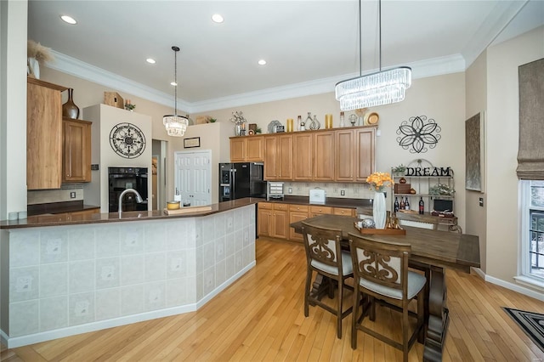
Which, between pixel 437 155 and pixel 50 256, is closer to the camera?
pixel 50 256

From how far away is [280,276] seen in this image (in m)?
3.05

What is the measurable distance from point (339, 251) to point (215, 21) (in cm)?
303

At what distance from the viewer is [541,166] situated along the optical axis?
2.42 m

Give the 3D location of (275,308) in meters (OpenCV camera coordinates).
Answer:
(0.04, 1.37, 2.33)

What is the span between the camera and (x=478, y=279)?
9.73ft

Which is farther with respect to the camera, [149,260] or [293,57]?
[293,57]

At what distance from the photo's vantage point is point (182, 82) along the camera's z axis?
4605 millimetres

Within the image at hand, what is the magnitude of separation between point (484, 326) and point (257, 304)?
7.26 ft

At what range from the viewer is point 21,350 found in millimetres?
1742

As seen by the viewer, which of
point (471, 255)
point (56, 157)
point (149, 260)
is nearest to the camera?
point (471, 255)

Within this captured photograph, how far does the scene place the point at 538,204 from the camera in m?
2.57

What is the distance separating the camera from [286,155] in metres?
4.73

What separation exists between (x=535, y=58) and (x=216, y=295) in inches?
185

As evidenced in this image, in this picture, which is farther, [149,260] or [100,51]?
[100,51]

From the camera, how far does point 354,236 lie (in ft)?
5.54

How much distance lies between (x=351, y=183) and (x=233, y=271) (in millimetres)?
2870

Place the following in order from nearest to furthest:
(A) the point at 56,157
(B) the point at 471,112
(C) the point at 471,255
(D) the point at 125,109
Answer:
(C) the point at 471,255, (A) the point at 56,157, (B) the point at 471,112, (D) the point at 125,109

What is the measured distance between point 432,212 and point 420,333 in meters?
2.27

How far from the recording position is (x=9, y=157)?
1959 millimetres

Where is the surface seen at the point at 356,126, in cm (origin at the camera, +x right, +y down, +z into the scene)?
(160, -104, 408)

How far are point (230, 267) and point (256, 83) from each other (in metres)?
3.73

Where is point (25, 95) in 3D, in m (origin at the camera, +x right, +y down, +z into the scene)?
(-2.37, -0.82, 2.07)
